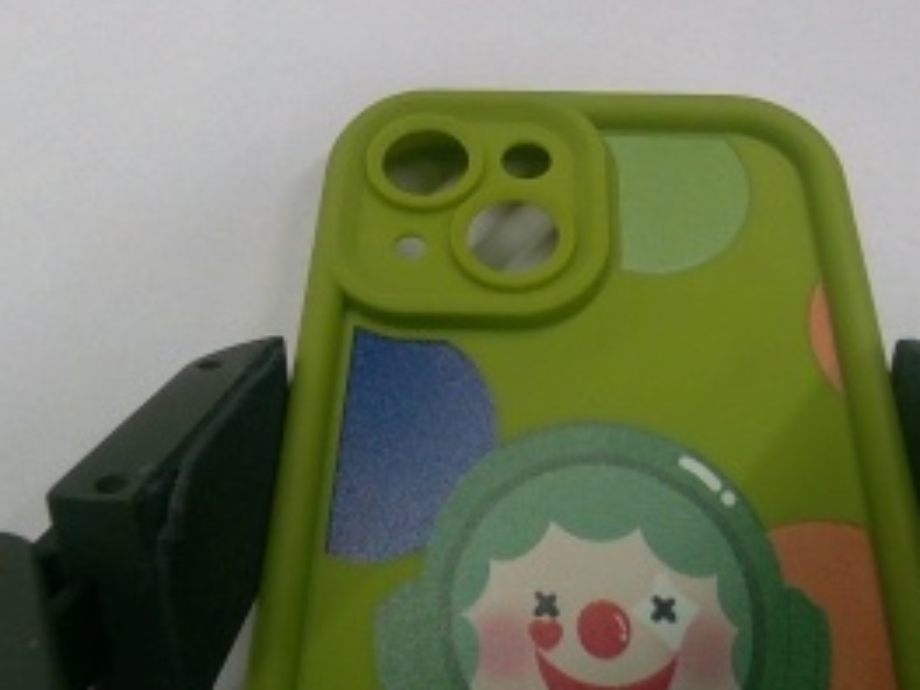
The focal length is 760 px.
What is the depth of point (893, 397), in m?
0.086
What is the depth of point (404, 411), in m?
0.086
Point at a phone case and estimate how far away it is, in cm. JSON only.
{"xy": [596, 590], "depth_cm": 7.7}
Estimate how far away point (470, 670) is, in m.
0.074
